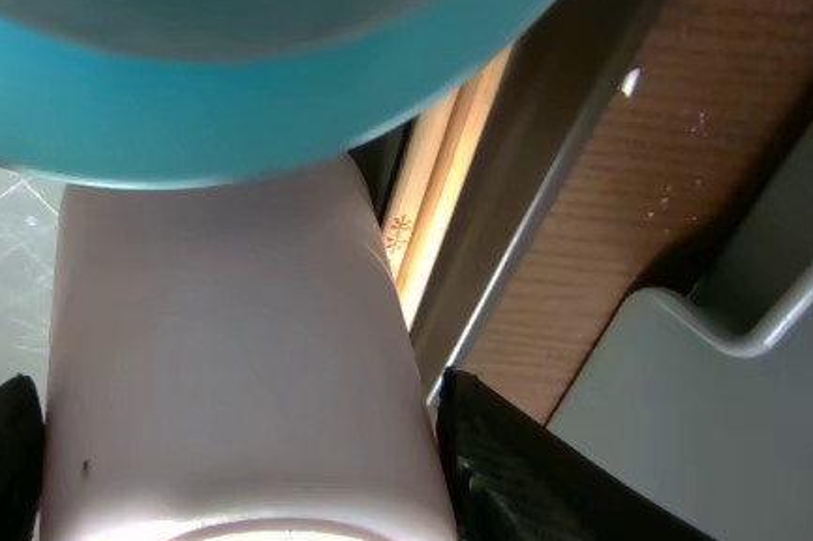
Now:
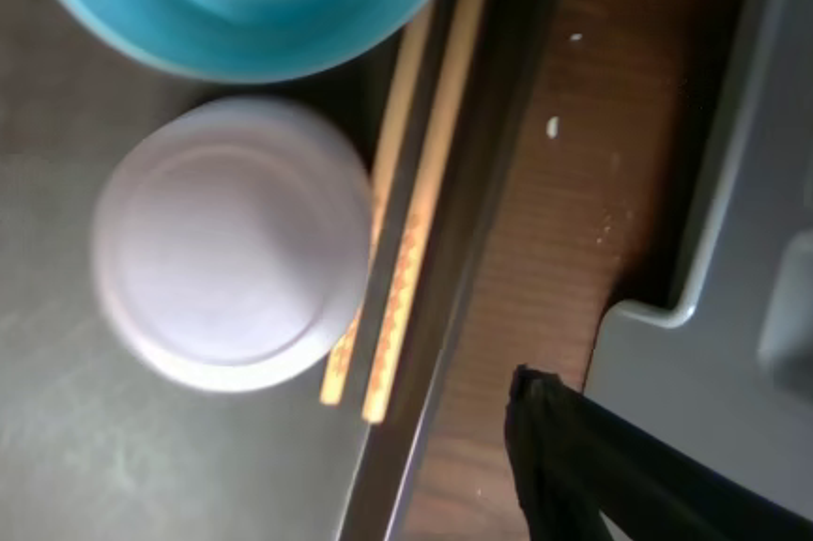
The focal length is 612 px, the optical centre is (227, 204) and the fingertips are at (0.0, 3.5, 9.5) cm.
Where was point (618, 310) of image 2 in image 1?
[651, 296]
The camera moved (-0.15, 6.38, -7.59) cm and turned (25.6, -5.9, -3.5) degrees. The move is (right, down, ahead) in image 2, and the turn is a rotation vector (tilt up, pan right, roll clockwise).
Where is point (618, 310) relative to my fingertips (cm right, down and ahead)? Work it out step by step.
Match in image 1: (651, 296)
Lens distortion: small
With the camera's turn undone = (651, 296) rotated by (-25.6, 5.9, 3.5) degrees = (845, 686)
Disparity in y = 686 − 310 = 376 px
Pixels from centre = 686 − 204 = 482 px
Depth = (focal length × move down − pixels from centre × move ahead) / disparity = (612 × 6.38 − 482 × (-7.59)) / 376 = (3904.56 − (-3658.38)) / 376 = 7562.94 / 376 = 20.1 cm
Right of the camera ≈ 13.0 cm
Down from the camera ≈ 3.6 cm
Offset = (right, down, depth) − fingertips = (13.0, 3.6, 20.1) − (0.0, 3.5, 9.5) = (13.0, 0.1, 10.6) cm
Between the fingers? no
